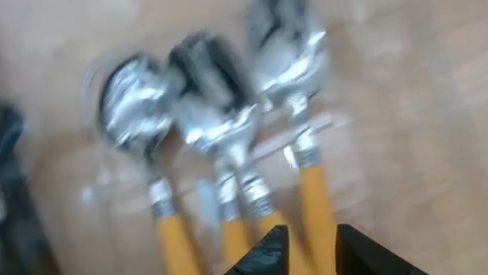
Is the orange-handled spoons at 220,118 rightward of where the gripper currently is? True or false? false
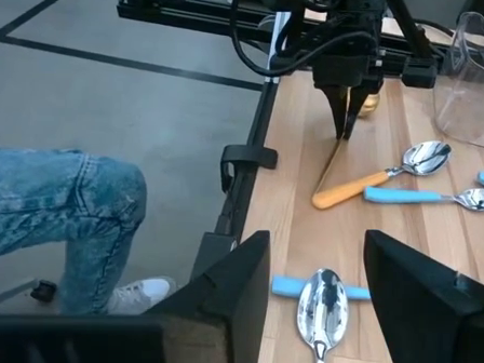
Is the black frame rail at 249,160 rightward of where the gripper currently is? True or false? false
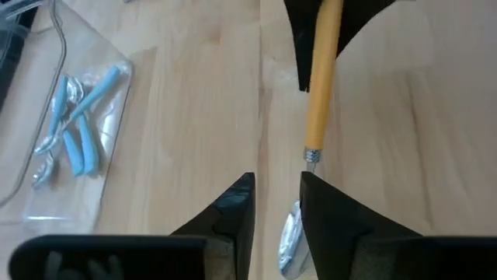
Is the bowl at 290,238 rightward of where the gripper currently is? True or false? true
